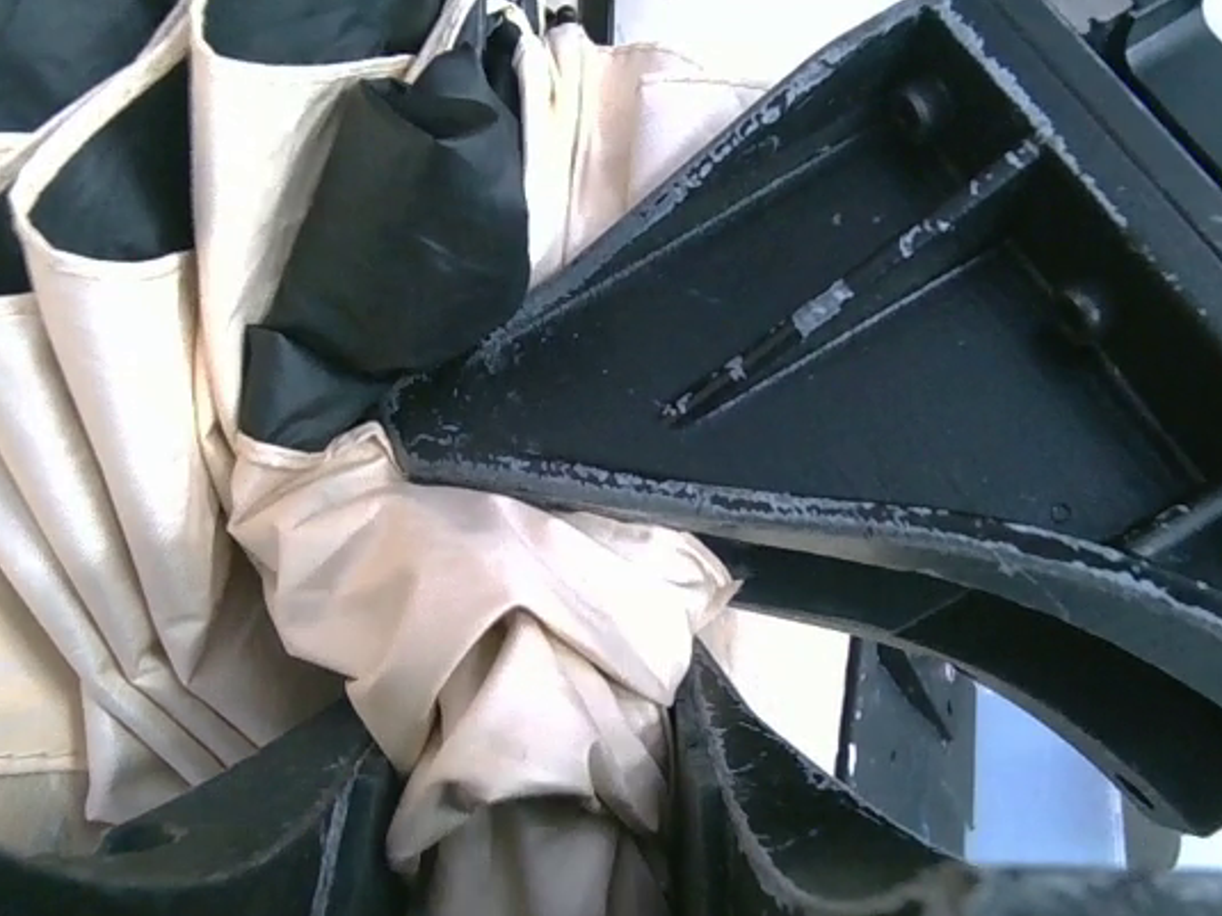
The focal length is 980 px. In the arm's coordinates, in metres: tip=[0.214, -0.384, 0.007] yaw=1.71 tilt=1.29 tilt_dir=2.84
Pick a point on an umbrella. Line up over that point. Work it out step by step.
Umbrella: pixel (314, 318)
Spot straight below the gripper: (556, 649)
Gap right in the image: about -0.052 m
Gap up in the image: about 0.035 m
Image right, in the arm's axes = (cos(yaw), sin(yaw)) = (cos(1.71), sin(1.71)) = (-0.139, 0.990)
Image up, in the arm's axes = (-sin(yaw), cos(yaw)) = (-0.990, -0.139)
Move = gap right * image right + gap up * image up = -0.052 * (-0.139, 0.990) + 0.035 * (-0.990, -0.139) = (-0.027, -0.056) m
Target = tip + move = (0.214, -0.384) + (-0.027, -0.056) = (0.187, -0.440) m
Length of the move = sqrt((-0.027)^2 + (-0.056)^2) = 0.062 m
Lined up before the move (within 0.02 m)? 0.062 >= 0.02, so no
